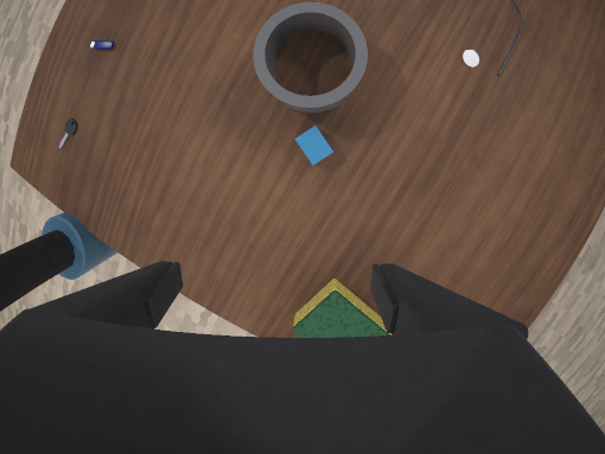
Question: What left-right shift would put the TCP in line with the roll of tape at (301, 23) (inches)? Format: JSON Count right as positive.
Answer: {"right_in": 0.4}

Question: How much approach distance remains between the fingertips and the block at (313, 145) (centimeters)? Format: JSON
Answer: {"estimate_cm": 18.8}

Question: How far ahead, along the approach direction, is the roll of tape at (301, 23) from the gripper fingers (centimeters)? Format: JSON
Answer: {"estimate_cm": 18.8}

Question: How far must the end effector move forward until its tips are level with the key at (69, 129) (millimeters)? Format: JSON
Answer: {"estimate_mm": 226}

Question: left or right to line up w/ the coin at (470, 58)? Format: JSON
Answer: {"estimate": "right"}

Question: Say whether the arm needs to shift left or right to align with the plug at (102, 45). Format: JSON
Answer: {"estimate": "left"}

